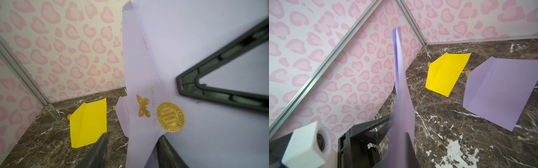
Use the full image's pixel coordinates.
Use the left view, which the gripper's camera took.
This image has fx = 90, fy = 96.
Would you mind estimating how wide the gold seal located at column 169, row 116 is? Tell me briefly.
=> About 2.1 cm across.
